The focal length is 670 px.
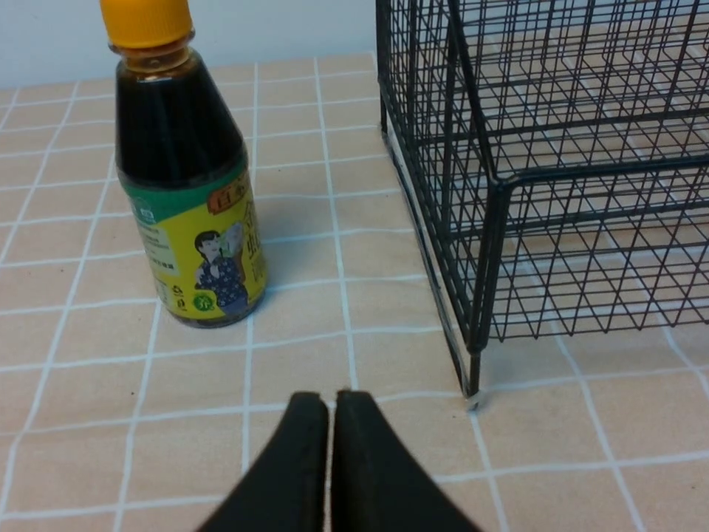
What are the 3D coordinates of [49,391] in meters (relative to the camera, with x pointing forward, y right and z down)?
(0.298, -0.140, 0.058)

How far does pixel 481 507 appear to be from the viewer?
0.25 m

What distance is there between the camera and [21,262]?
36.9cm

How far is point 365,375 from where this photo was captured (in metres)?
0.30

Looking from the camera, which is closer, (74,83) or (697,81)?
(697,81)

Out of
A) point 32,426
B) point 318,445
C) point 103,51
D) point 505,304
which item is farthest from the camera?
point 103,51

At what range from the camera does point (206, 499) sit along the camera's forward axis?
0.26m

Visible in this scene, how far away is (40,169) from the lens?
44.4 cm

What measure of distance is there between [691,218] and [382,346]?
0.631ft

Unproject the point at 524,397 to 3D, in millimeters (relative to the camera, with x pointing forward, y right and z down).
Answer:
(291, 73, 57)

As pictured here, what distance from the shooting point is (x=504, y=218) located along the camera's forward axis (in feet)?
0.69

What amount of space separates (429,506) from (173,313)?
0.26 metres

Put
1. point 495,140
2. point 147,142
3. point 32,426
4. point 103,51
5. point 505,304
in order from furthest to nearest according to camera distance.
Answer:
1. point 103,51
2. point 495,140
3. point 505,304
4. point 32,426
5. point 147,142

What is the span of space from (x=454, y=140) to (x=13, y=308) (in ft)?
0.79

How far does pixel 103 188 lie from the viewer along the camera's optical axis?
0.42 metres

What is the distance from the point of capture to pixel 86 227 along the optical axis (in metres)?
0.39

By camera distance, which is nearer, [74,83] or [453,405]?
[453,405]

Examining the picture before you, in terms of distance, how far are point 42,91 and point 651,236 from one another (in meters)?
0.46

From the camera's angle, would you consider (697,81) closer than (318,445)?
No

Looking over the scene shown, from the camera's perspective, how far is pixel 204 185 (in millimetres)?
269

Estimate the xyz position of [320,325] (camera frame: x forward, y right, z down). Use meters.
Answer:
(0.326, -0.017, 0.029)

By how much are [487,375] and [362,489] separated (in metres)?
0.23

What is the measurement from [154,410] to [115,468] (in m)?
0.03
